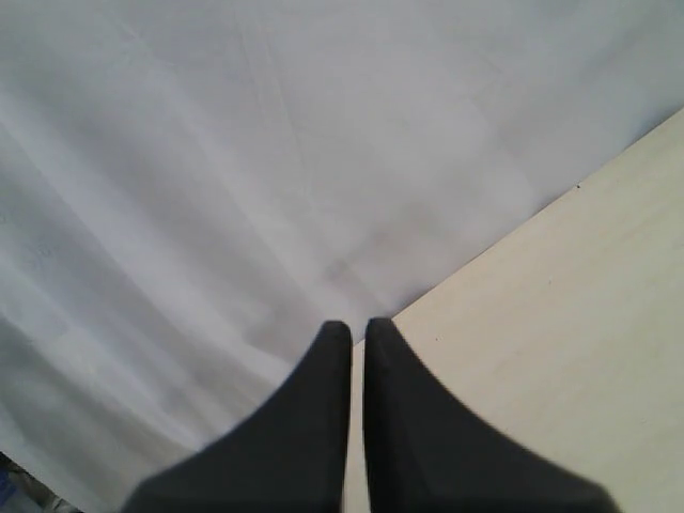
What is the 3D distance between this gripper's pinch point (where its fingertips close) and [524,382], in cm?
39.6

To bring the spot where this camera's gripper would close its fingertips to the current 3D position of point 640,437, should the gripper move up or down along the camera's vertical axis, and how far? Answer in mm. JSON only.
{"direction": "down", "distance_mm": 100}

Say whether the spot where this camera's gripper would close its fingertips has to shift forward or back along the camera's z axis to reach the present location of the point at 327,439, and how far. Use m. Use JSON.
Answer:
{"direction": "back", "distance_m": 0.052}

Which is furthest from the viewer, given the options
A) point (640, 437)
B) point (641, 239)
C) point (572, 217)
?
point (572, 217)

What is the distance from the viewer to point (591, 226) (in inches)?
23.35

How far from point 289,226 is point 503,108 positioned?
1.053ft

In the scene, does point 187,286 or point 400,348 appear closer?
point 400,348

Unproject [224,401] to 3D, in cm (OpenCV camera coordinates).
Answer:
(-18.3, 26.1, 83.4)

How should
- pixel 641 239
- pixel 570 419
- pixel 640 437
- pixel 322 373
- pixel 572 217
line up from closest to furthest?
pixel 322 373 → pixel 640 437 → pixel 570 419 → pixel 641 239 → pixel 572 217

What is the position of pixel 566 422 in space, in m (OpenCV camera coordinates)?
(0.171, 0.142, 0.403)

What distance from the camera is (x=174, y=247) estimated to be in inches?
29.26

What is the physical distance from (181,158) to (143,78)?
0.11 metres

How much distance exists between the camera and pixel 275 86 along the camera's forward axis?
0.67m

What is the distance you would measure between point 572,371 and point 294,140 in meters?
0.43

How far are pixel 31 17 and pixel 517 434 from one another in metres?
0.69

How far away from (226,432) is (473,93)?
2.090ft

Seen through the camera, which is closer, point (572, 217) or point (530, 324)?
point (530, 324)

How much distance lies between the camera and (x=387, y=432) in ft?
0.25

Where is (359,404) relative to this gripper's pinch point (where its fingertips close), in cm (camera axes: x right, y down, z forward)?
(2.1, 17.0, 51.8)

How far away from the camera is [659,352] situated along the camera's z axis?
1.296 ft

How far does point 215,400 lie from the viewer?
834 mm

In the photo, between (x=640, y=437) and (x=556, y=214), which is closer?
(x=640, y=437)

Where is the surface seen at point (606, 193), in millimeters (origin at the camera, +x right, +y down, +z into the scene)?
(313, -49, 625)

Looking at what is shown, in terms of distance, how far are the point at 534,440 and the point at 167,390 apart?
59.8cm

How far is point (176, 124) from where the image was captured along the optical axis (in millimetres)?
682

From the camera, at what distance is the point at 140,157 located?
0.70 m

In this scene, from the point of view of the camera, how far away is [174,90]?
666 mm
